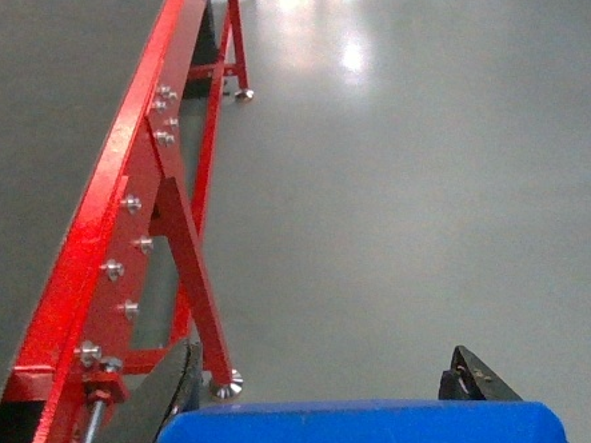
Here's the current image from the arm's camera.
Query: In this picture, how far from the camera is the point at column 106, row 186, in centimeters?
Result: About 51.9 centimeters.
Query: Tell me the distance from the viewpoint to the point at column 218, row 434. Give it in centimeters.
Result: About 6.0 centimeters.
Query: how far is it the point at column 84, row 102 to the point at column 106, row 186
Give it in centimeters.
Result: About 19.3 centimeters.
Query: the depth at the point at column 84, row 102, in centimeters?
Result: About 65.6 centimeters.
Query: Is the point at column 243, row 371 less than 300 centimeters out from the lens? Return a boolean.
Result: True
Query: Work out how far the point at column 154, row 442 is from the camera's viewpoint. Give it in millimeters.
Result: About 69 millimeters.
